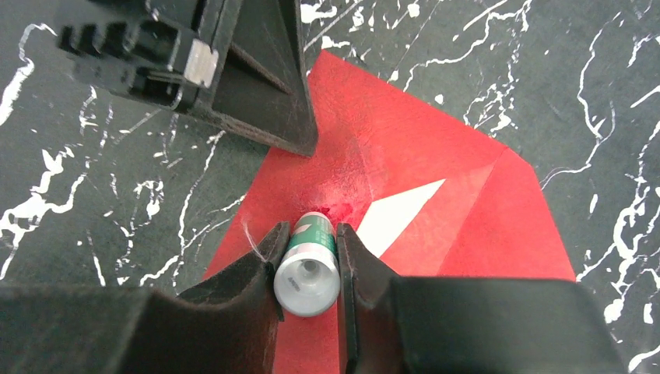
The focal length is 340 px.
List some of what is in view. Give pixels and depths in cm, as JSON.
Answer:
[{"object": "letter", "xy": [398, 216], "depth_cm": 17.8}, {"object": "small green-and-white tube", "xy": [309, 267], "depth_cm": 11.0}]

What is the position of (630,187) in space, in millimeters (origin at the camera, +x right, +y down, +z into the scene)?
(164, -2, 183)

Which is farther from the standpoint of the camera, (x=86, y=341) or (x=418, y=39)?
(x=418, y=39)

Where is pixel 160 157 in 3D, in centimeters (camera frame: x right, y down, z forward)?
(-8.9, -1.7, 17.6)

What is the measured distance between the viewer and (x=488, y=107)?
0.590ft

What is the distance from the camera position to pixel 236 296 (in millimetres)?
68

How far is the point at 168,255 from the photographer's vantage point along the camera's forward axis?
178 mm

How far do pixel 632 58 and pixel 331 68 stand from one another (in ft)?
0.535

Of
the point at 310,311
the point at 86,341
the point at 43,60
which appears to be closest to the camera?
the point at 86,341

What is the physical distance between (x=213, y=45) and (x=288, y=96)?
2.14 inches

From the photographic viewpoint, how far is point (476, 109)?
0.180 meters

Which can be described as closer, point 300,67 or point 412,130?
point 300,67

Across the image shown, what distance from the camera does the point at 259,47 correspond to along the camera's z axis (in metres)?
0.119

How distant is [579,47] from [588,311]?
0.205 m

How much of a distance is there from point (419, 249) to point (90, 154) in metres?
0.180

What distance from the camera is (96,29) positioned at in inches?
3.54

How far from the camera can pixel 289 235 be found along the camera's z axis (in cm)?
13.9

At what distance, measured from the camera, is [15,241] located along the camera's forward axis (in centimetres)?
17.6
